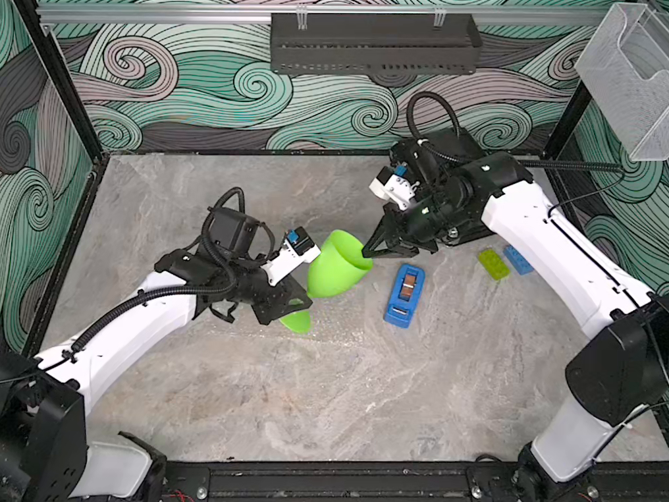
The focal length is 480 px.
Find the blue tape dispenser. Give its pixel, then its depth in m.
(405, 292), 0.939 m
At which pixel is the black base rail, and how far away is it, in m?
(168, 485), 0.751 m
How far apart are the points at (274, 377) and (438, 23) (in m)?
0.758
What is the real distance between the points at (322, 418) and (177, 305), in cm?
41.7
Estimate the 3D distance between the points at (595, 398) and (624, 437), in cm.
44.5
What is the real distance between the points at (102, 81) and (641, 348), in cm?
110.8
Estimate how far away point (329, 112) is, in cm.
120.0
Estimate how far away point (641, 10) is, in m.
0.917
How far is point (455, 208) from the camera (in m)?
0.607
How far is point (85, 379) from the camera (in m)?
0.439
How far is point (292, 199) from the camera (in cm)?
114.6
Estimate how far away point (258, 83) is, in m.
1.133
